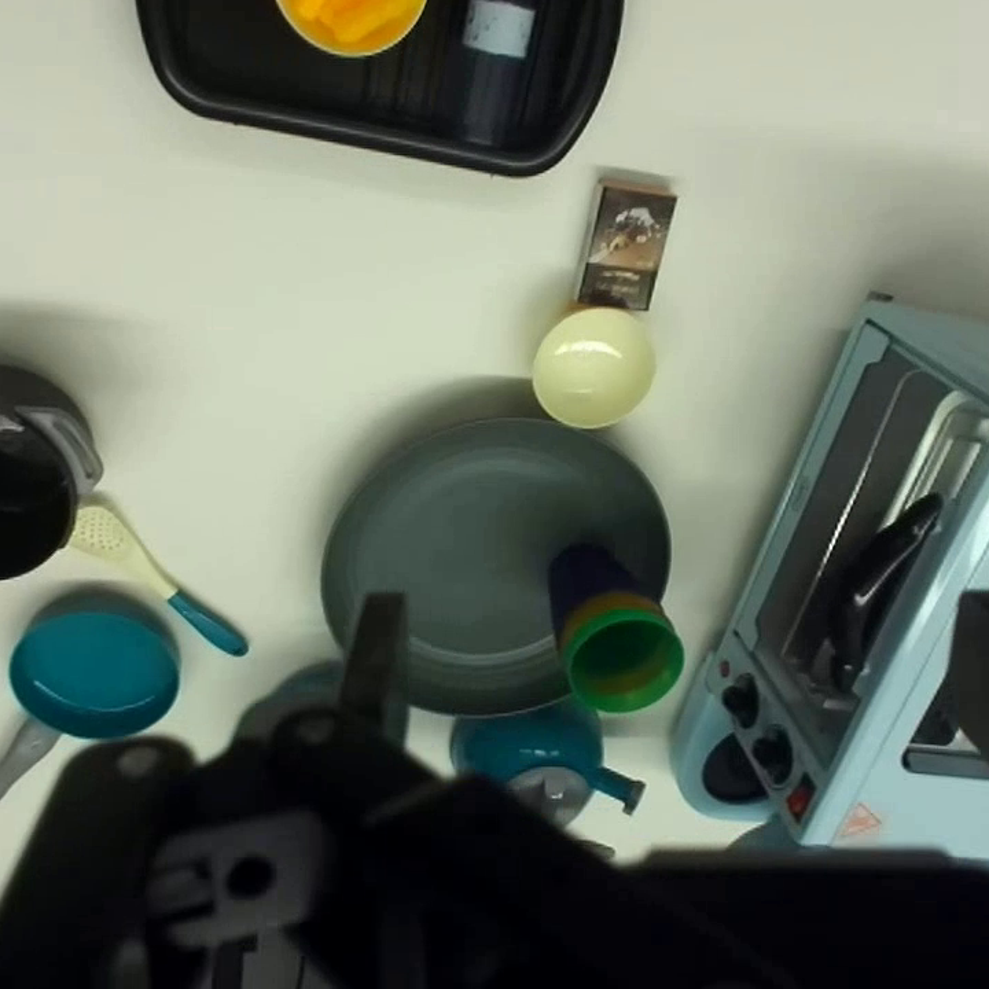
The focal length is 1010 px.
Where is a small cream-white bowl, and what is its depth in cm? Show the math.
Location: (594, 368)
Edge pixels: (532, 368), (654, 368)
Size in the image = 654 - 532 = 122 px
True size ≈ 8.2 cm
Distance = focal length · true size / size in the image = 1010 · 8.2 / 122 = 67.9 cm
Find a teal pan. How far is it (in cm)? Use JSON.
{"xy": [95, 671], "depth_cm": 72.3}
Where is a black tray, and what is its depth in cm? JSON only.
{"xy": [364, 129], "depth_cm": 56.5}
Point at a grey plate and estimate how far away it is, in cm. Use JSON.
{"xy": [462, 550], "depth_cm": 73.0}
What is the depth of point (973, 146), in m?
0.649
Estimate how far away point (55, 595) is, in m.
0.703
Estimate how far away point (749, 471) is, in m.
0.742
